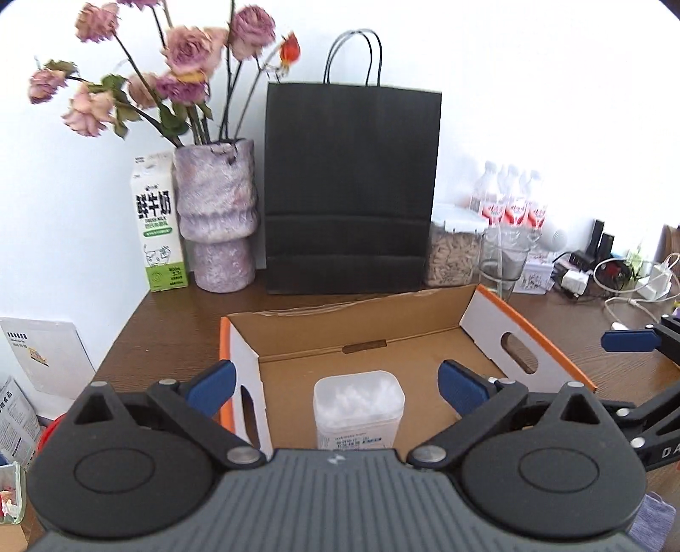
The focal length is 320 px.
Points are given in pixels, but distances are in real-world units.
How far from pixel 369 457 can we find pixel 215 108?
556 millimetres

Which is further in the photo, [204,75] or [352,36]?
[352,36]

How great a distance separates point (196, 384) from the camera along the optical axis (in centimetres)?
10.3

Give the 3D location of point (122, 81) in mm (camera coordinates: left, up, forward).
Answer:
(308, 291, 305)

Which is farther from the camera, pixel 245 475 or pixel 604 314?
pixel 604 314

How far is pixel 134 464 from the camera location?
0.048 metres

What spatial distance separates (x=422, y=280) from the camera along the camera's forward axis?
1.814 ft

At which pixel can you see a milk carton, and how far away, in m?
[157,225], 0.453 m

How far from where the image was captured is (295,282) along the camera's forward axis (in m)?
0.508

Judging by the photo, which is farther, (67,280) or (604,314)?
(67,280)

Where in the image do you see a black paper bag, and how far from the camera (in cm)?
(351, 187), 45.0 cm

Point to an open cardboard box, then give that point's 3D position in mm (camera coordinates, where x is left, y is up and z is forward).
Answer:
(361, 336), at (-30, -64, 391)

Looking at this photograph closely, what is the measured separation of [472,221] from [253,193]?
362 mm

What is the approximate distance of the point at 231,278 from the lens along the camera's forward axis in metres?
0.500

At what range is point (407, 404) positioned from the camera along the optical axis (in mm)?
319

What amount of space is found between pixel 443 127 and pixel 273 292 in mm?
429

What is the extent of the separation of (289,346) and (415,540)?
33.8 cm

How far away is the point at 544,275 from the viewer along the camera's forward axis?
52.0 centimetres

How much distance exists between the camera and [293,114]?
1.307ft

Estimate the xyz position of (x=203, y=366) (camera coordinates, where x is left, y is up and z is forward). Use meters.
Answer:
(0.163, -0.100, 0.355)
